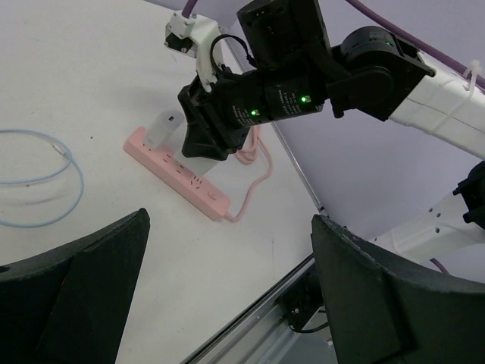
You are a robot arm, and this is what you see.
Which way do we move the strip to line it up with the gripper, right or left in the photo?
[A] left
[B] right
Answer: B
gripper goes 60 cm forward, fingertips short of the white charger?
[A] Yes
[B] No
Answer: B
is the white charger sitting to the left of the fingers?
[A] Yes
[B] No
Answer: A
Does forward motion of 15 cm put the gripper's fingertips on the far side of the point level with the strip?
[A] No
[B] Yes
Answer: A
